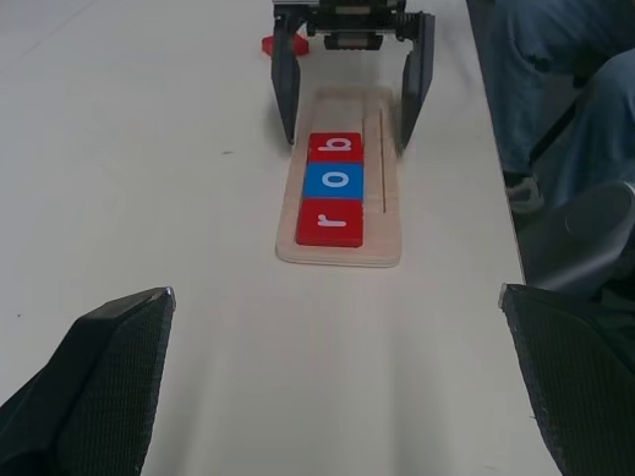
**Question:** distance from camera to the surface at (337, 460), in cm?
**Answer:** 16.6 centimetres from the camera.

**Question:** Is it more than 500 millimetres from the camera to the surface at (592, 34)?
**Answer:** yep

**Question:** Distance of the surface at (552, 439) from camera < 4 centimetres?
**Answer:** nope

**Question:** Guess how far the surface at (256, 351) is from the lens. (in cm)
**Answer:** Looks like 19.8 centimetres.

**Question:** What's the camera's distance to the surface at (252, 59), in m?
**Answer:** The depth is 0.387 metres.

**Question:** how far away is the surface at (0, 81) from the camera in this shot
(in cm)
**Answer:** About 37.5 centimetres from the camera.

